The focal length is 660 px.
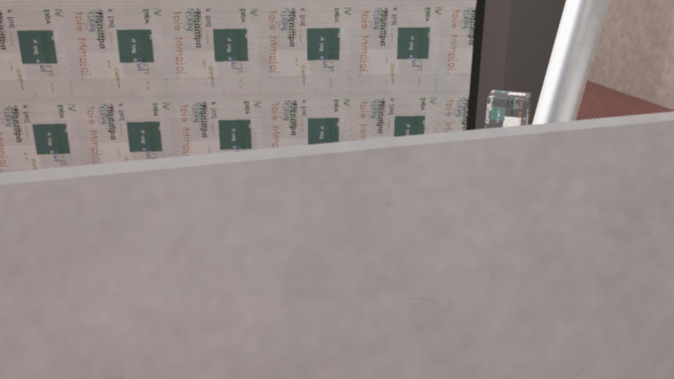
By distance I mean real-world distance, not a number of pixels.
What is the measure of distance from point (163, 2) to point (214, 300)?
0.309 meters

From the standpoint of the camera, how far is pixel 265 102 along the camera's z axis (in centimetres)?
62.2

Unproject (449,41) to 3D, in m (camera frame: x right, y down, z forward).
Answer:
(0.107, -0.140, 0.621)

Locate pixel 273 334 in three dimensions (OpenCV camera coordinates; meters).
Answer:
(-0.040, 0.092, 0.415)

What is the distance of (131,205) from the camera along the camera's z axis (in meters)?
0.358

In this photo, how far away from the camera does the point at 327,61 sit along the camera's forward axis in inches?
24.22

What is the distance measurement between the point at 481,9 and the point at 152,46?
306 mm

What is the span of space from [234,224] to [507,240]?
0.622 ft

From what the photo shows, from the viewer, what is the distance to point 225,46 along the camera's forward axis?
23.63 inches

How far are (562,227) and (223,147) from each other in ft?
1.066

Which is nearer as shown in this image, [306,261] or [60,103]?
[306,261]

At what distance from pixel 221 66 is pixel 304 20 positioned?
3.43 inches

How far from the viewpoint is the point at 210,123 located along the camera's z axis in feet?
2.047

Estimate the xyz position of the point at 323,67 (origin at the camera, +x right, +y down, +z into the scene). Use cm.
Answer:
(-1.3, -11.4, 61.7)

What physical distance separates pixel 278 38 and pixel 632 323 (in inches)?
15.23

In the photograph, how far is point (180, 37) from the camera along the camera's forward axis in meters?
0.593

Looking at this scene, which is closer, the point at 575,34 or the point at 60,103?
the point at 60,103

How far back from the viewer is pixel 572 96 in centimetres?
81.4

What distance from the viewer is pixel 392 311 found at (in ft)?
1.441

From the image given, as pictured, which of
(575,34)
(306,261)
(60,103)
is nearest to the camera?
(306,261)

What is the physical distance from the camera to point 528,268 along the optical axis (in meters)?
0.465

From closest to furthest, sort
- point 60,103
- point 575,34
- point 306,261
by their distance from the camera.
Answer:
point 306,261 < point 60,103 < point 575,34
